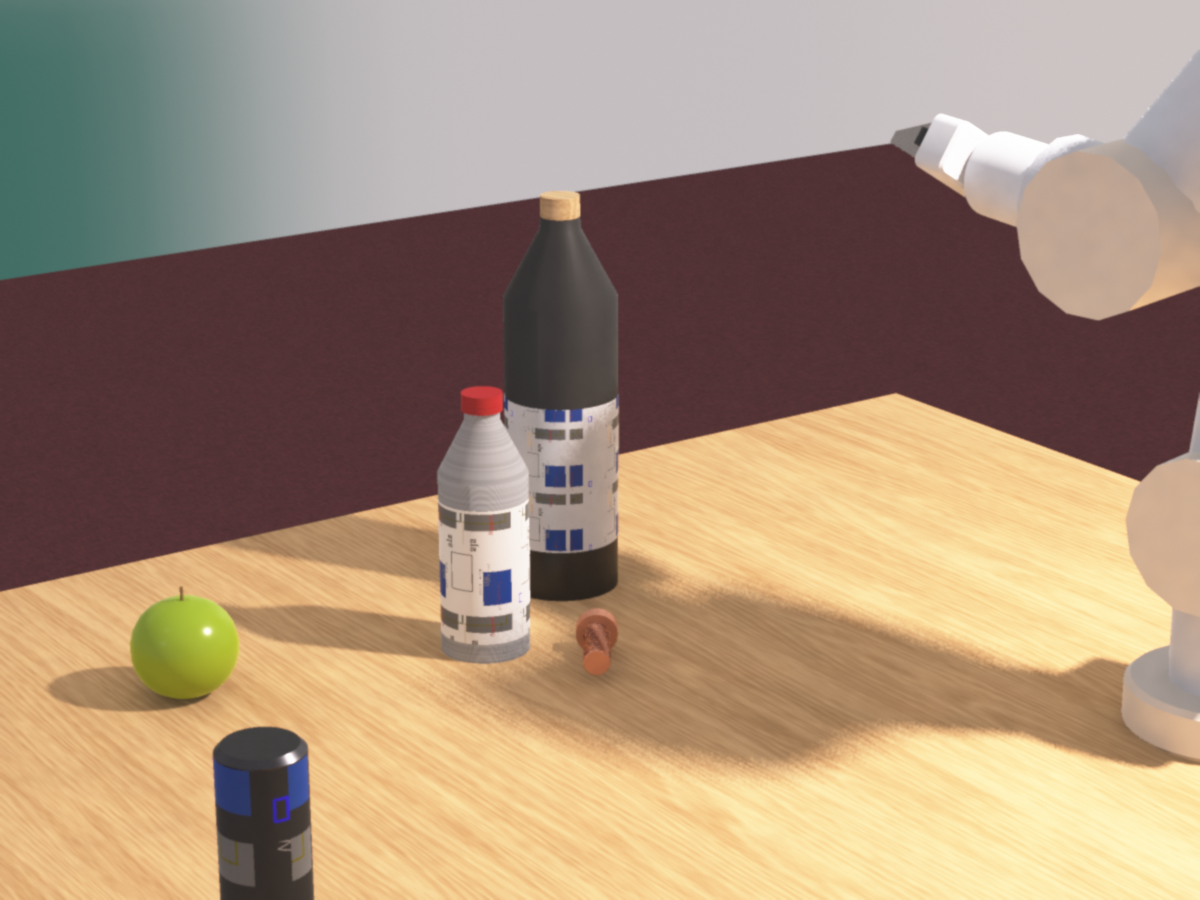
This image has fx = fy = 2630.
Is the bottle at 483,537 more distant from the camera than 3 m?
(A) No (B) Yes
A
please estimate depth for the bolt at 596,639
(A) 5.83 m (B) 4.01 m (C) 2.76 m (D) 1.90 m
D
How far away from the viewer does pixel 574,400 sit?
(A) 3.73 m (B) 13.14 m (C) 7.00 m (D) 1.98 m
D
